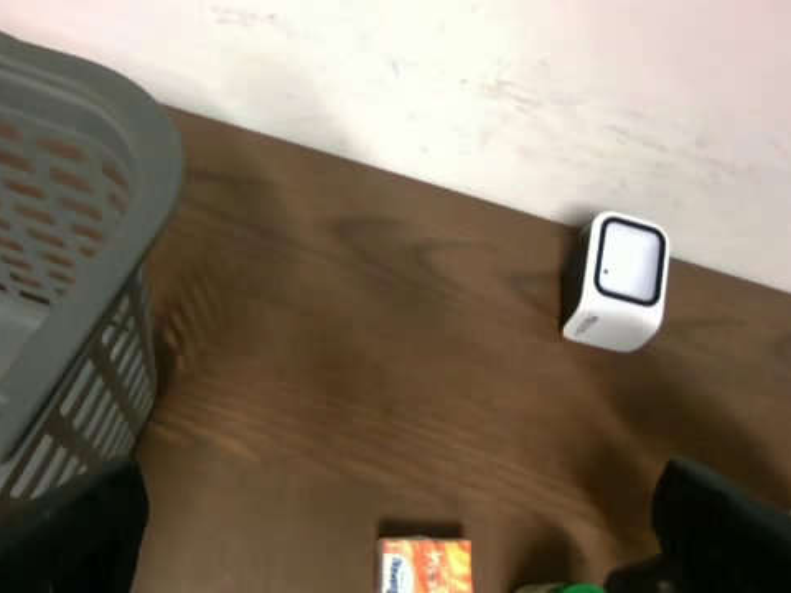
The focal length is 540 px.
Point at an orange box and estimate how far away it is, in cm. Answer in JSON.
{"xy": [427, 565], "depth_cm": 40.4}
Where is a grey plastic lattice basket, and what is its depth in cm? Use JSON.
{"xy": [23, 165], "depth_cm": 31.5}
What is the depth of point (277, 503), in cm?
43.1
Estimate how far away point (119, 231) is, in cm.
21.7
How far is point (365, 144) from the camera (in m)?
0.608
